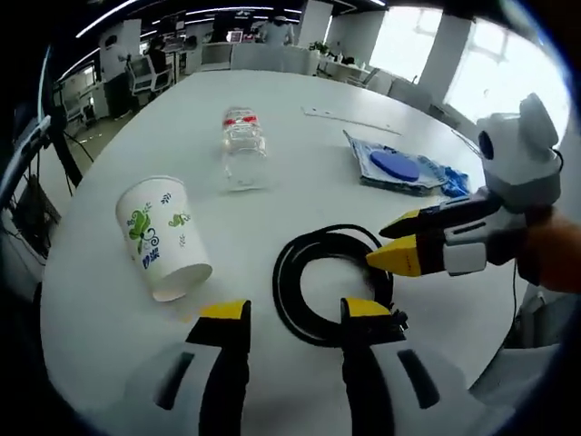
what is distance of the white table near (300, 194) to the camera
I'd estimate 22.4 cm.
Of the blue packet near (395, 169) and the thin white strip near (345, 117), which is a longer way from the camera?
the thin white strip
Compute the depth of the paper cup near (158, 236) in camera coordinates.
Roughly 10.1 cm.
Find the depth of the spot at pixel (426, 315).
Its depth is about 14.8 cm.
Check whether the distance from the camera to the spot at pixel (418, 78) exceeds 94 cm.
Yes
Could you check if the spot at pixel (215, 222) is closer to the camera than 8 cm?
No
